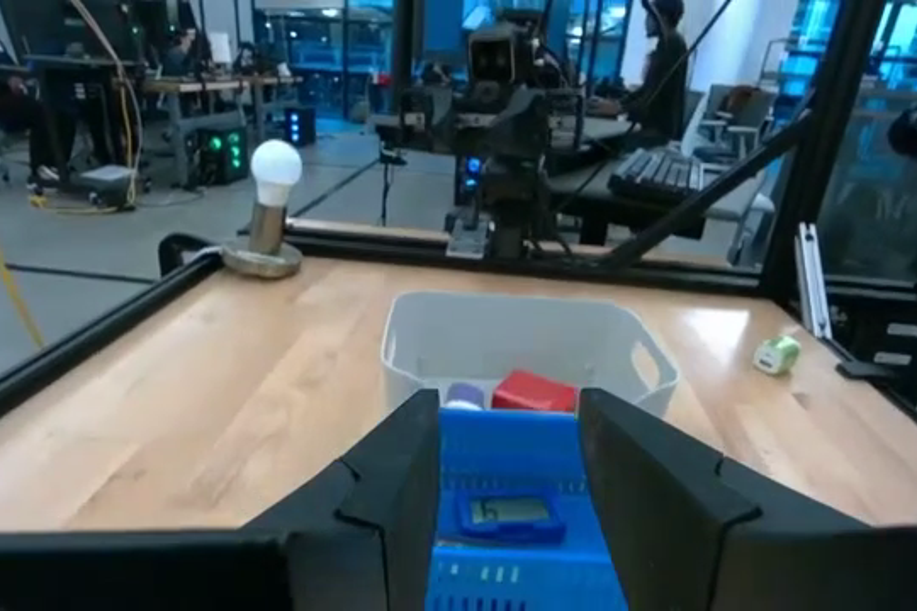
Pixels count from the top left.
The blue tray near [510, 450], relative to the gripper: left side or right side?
Right
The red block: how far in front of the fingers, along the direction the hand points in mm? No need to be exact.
278 millimeters
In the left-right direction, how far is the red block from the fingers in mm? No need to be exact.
Right: 44 millimeters
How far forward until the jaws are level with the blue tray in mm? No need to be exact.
198 millimeters
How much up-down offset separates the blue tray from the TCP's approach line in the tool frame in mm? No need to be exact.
Down: 144 millimeters
